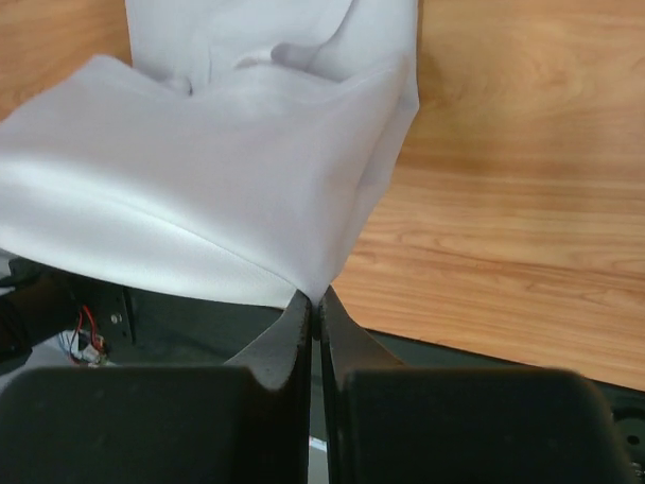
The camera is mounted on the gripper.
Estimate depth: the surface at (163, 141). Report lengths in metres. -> From the lens, the surface at (163, 141) is about 0.215 metres away.
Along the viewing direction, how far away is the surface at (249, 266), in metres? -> The surface at (249, 266) sits 0.156 metres from the camera.
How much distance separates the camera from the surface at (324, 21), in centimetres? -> In camera coordinates, the surface at (324, 21) has a depth of 25.0 centimetres.
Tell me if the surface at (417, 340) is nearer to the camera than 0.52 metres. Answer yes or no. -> Yes
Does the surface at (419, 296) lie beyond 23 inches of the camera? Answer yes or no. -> No
